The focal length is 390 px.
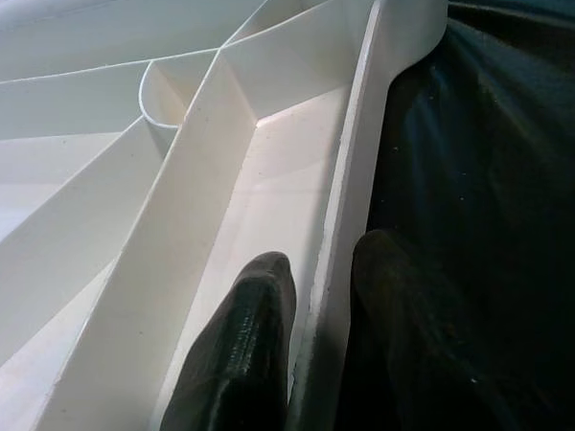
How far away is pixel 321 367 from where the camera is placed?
8.0 cm

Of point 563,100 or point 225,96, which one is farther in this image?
point 225,96

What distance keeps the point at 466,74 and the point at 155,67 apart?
0.420 feet

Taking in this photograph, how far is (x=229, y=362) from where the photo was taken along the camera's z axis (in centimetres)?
6.0

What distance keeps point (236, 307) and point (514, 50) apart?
5.63 inches

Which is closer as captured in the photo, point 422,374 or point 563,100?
point 422,374

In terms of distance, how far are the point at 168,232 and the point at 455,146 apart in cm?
9.8

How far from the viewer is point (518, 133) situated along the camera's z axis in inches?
4.81

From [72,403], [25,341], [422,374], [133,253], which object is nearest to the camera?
[422,374]

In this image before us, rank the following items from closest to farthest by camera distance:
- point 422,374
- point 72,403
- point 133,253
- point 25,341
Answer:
point 422,374
point 72,403
point 133,253
point 25,341

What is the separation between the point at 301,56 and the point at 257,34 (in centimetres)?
2.0

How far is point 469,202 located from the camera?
114 millimetres

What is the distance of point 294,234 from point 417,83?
76mm

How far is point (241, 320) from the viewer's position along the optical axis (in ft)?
0.222

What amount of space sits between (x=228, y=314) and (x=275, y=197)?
85 mm

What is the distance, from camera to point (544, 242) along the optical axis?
0.327 ft

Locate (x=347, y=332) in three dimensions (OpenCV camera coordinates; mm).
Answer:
(15, 29, 95)

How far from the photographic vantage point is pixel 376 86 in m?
0.136

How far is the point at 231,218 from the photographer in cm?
15.3

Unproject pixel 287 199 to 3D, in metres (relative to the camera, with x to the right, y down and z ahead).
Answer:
(0.000, -0.006, 0.148)

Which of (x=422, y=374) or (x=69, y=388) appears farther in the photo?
(x=69, y=388)

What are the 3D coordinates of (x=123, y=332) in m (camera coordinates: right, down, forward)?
(-0.045, 0.032, 0.107)

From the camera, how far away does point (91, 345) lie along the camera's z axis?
0.098 meters
